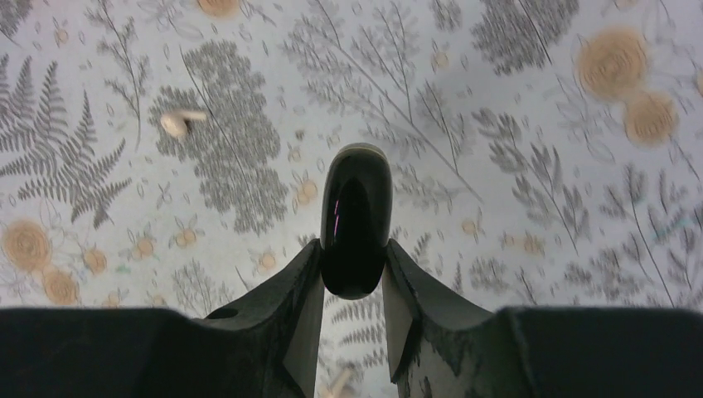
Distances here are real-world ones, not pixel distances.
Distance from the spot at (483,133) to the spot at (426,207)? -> 5.9cm
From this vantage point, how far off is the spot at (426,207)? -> 23.7cm
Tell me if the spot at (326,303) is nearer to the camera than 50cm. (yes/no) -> yes
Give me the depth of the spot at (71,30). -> 24.5cm
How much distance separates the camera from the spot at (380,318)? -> 25.1cm
